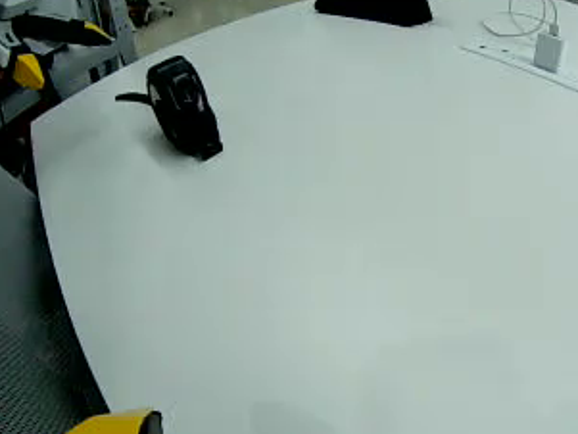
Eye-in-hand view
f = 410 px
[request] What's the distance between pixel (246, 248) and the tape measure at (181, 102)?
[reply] 16.3 cm.
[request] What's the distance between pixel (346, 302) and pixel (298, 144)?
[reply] 18.4 cm.
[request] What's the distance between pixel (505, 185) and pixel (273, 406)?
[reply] 24.7 cm.
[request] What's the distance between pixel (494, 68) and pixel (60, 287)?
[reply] 55.5 cm.
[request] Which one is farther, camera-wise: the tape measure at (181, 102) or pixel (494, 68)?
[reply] Pixel (494, 68).
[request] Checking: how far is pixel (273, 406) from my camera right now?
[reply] 20.6 cm.
